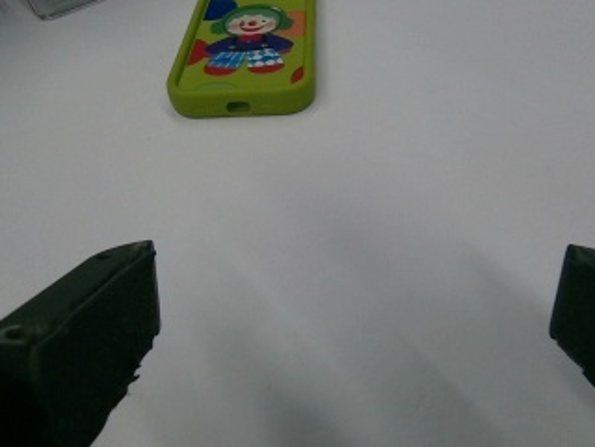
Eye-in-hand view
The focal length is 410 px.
Report the depth value at pixel 432,149. [millimeters] 181 mm.
Check if pixel 519,313 is closer to camera than pixel 562,110. True or false? True.
Depth of pixel 582,60 from the viewer in millimeters? 212 mm.
distance from camera to pixel 343,256 in millimeters? 152 mm.
What's the distance between pixel 432,149 and pixel 92,112 in millimeters? 177 mm.
Guess how far pixel 92,112 is from the lens. [millimeters] 220 mm.
How far away does pixel 290,56 sit from the point where this was shot in millimeters? 215 mm.
